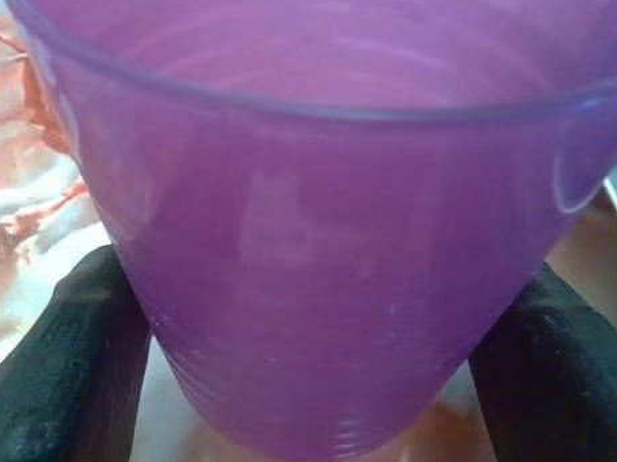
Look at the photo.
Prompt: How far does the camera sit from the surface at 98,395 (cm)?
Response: Around 6.2 cm.

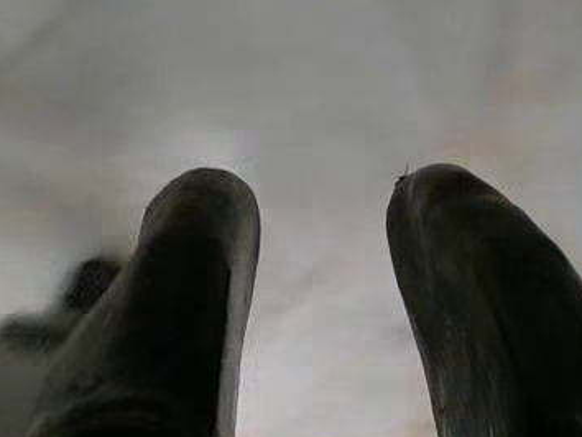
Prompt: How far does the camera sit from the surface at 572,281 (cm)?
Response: Around 7.0 cm.

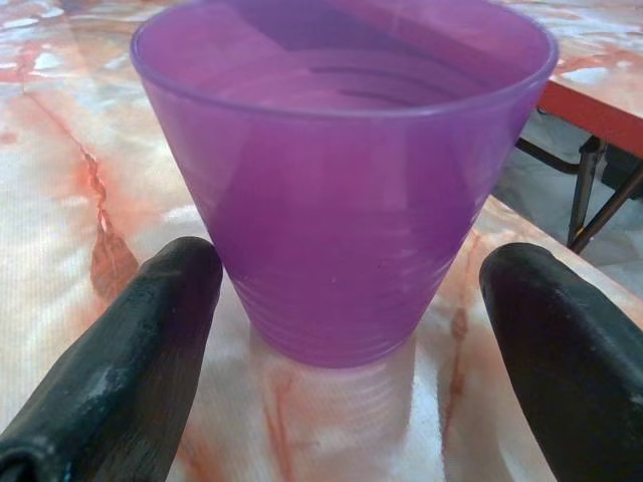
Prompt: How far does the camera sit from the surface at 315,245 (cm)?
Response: Around 6.6 cm.

